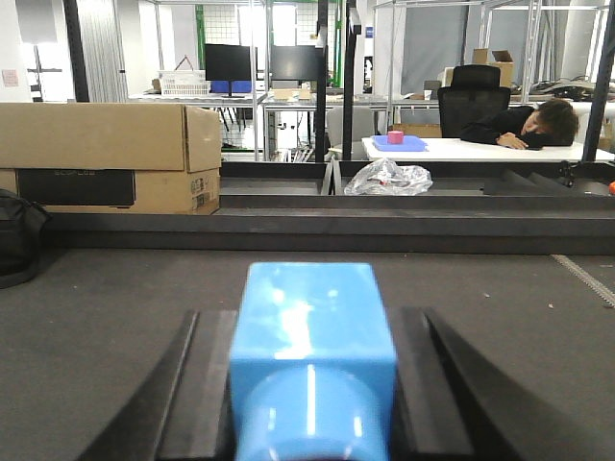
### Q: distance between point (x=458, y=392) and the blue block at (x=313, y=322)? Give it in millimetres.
about 28 millimetres

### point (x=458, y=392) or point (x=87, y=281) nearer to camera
point (x=458, y=392)

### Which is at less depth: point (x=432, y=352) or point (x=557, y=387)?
point (x=432, y=352)

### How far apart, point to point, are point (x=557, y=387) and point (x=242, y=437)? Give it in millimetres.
about 597 millimetres

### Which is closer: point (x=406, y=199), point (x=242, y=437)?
point (x=242, y=437)

